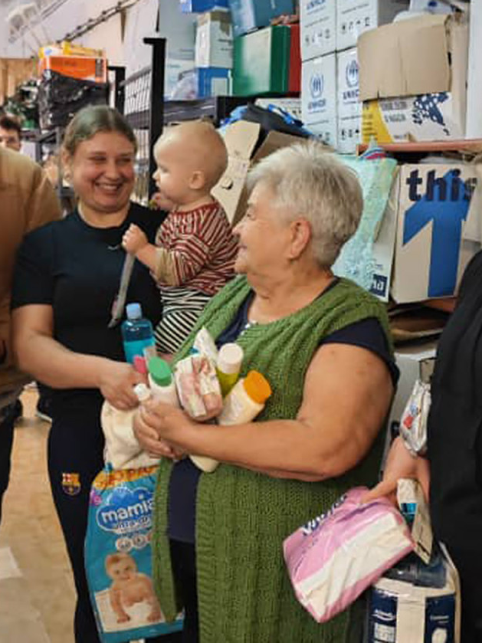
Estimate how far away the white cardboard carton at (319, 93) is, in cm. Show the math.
Opposite edges: (328, 53), (328, 142)
True span ≈ 32.6 cm
Span in pixels = 142 - 53 = 89 px
Focal length ≈ 890 px
Distance = focal length * true span / span in pixels = 890 * 32.6 / 89 = 326.0 cm
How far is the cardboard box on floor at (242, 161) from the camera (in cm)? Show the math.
Opposite edges: (299, 136), (231, 222)
True span ≈ 34.7 cm
Span in pixels = sqrt((299 - 231)^2 + (222 - 136)^2) = 110 px
Distance = focal length * true span / span in pixels = 890 * 34.7 / 110 = 280.8 cm
